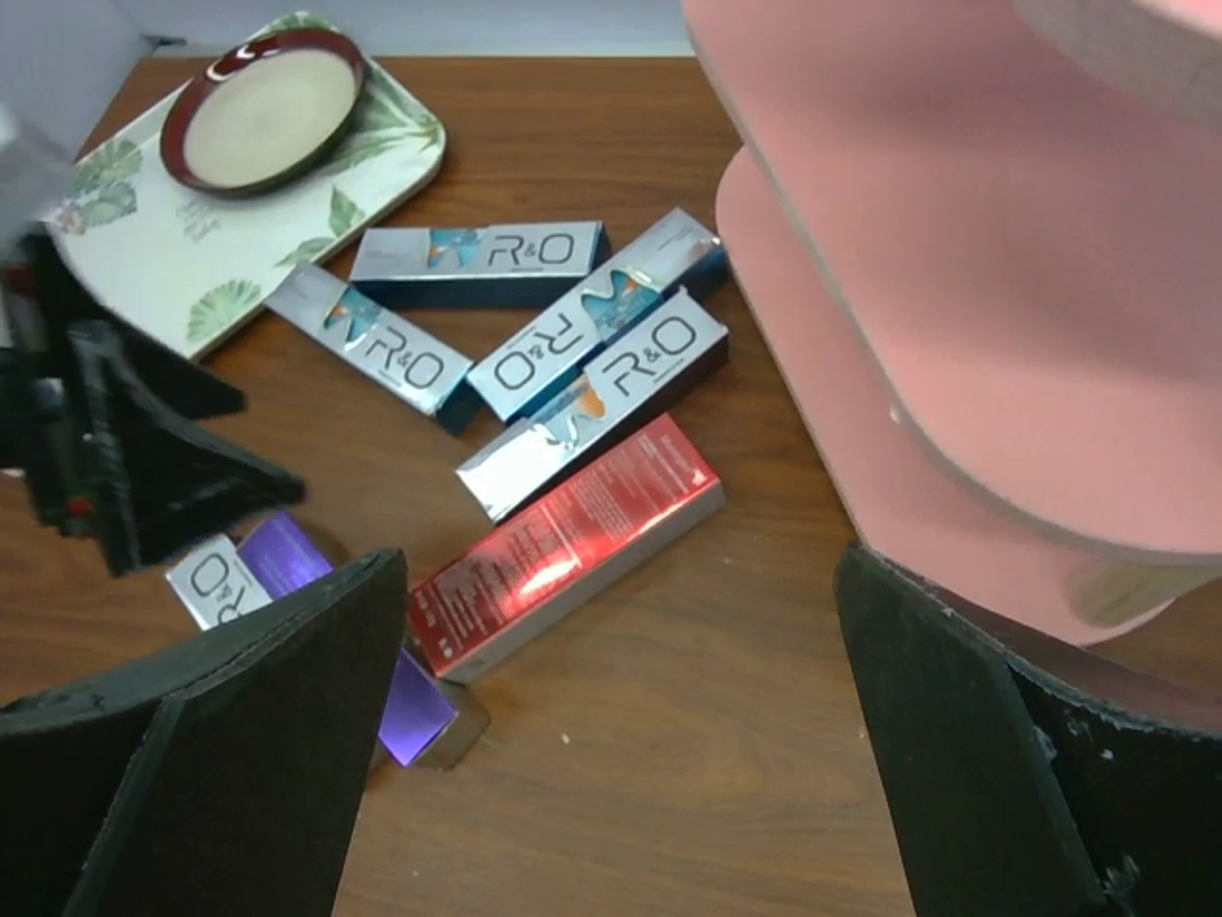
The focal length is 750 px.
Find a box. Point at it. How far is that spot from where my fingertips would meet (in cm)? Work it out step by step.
Where the fingertips would meet: at (619, 560), depth ≈ 14.9 cm
Box: at (652, 488), depth ≈ 43.6 cm
Ahead = object depth − fingertip depth = 43.6 − 14.9 = 28.7 cm
Right of the fingertips ≈ 1.6 cm
Down from the fingertips ≈ -0.7 cm
Total distance = √(ahead² + right² + down²) = √(28.7² + 1.6² + (-0.7)²) = 28.8 cm
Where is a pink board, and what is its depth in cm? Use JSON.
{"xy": [1007, 218], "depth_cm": 27.9}
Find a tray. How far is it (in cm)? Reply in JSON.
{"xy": [184, 262], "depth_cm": 64.3}
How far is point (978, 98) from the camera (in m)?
0.303
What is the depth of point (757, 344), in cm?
50.4
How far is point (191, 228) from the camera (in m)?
0.658
